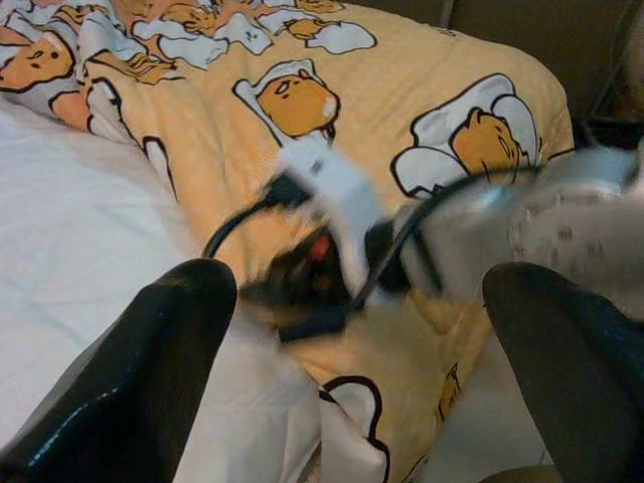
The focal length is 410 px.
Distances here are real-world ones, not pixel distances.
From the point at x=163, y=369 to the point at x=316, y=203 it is 197 mm.
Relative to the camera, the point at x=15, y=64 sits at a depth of 509 mm.
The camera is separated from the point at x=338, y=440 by 290 mm.
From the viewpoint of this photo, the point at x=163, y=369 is 65 mm away.
